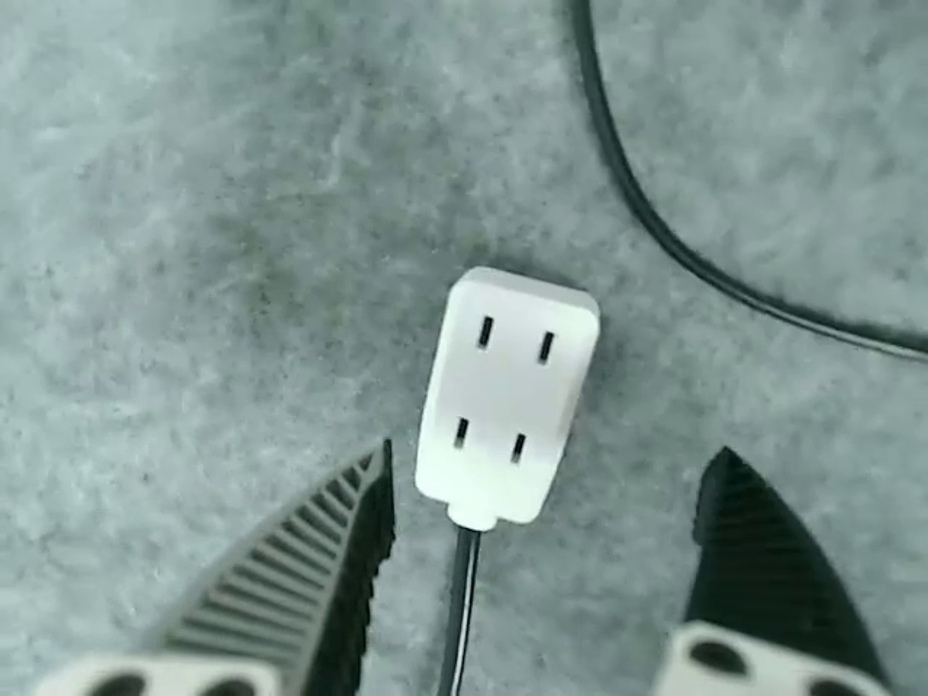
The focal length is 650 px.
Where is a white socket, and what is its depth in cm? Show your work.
Location: (508, 393)
Opposite edges: (469, 528), (533, 278)
Size in the image = √((533 − 469)² + (528 − 278)²) = 258 px
Actual size ≈ 5.6 cm
Distance = focal length × actual size ÷ size in the image = 650 × 5.6 ÷ 258 = 14.1 cm
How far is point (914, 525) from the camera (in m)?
0.141
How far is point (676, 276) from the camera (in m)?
0.140
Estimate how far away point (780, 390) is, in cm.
14.1
